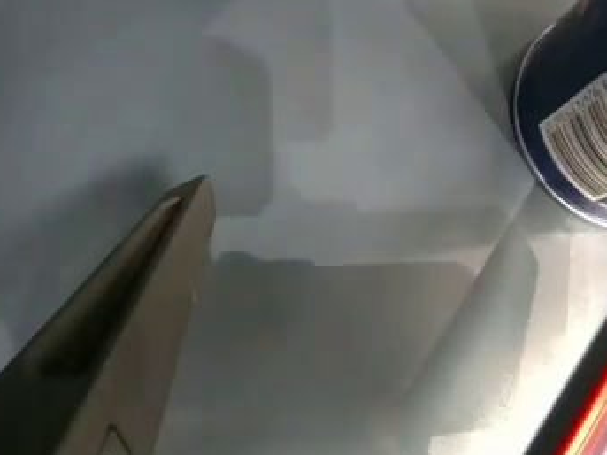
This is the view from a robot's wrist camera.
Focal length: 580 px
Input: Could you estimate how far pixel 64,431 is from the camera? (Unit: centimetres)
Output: approximately 7.7 centimetres
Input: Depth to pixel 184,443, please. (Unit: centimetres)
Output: approximately 14.2 centimetres
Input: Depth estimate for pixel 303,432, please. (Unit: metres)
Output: approximately 0.141 metres
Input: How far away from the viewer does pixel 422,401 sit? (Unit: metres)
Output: approximately 0.142 metres
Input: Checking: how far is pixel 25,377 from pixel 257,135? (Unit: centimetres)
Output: approximately 8.8 centimetres
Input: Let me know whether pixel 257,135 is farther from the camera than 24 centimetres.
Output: no
